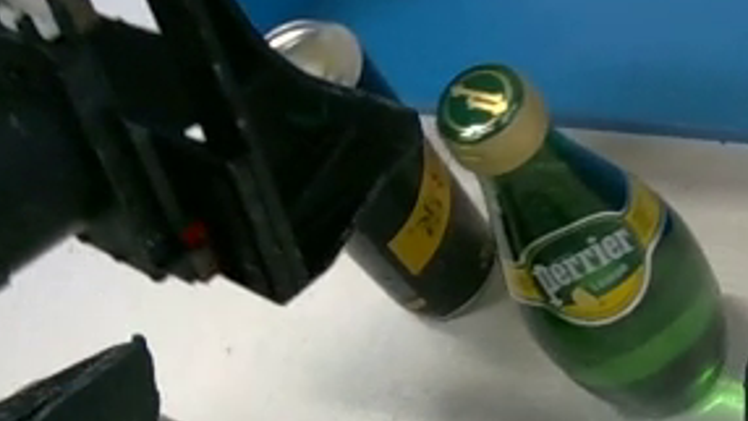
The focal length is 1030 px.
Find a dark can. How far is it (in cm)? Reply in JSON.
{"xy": [422, 241], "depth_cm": 41.7}
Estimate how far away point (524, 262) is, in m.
0.315
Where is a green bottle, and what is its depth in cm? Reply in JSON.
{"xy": [613, 286], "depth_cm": 31.9}
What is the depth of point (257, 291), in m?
0.296
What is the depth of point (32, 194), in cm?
26.5
